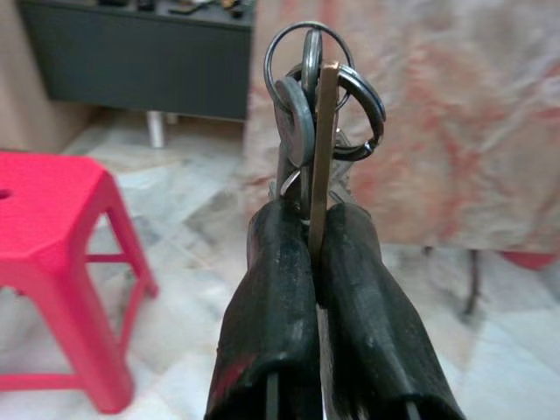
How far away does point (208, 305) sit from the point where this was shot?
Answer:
~0.939 m.
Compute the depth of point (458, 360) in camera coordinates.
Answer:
~0.892 m.
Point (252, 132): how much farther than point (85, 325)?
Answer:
~0.097 m.
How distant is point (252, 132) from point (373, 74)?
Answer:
~0.242 m.
